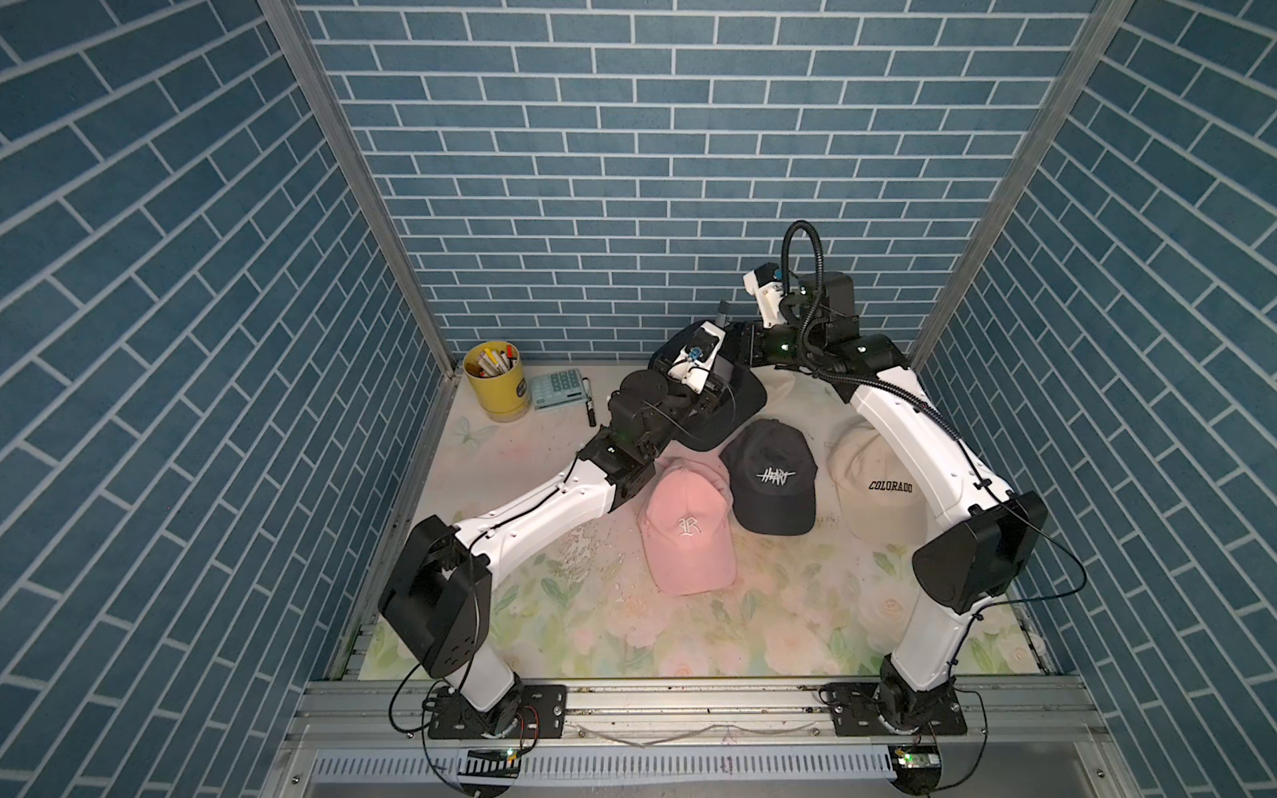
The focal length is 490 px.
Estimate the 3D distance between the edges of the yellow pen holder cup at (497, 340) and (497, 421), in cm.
18.0
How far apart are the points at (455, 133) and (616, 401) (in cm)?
62.8
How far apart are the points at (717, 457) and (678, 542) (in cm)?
23.2
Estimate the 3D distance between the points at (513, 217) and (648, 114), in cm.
33.1
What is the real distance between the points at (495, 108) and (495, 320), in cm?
47.6
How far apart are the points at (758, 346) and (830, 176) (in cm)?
43.5
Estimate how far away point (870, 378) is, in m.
0.56
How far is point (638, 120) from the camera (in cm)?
83.0
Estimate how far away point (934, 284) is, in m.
1.10
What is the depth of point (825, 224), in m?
0.98
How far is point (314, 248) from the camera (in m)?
0.80
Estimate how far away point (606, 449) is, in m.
0.62
